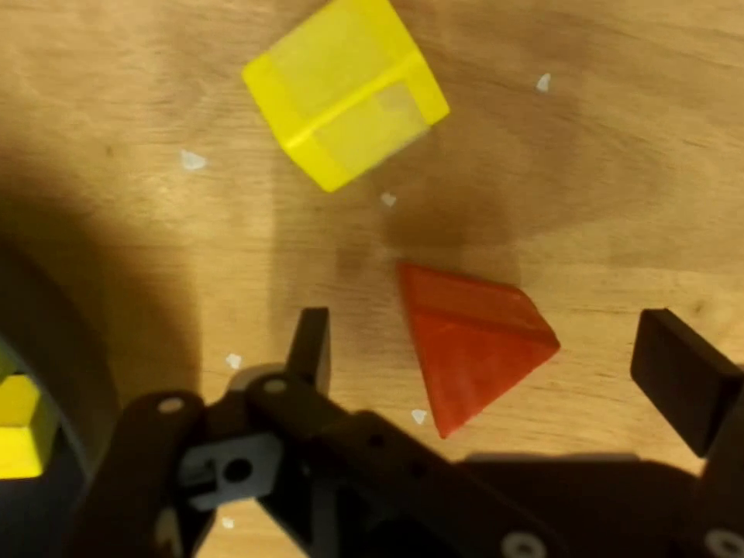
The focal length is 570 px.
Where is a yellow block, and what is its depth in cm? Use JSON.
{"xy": [343, 87], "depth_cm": 14.2}
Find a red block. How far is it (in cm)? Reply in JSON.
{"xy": [481, 332], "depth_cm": 15.9}
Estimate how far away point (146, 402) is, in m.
0.10
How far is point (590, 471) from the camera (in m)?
0.09
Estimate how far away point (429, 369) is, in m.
0.16
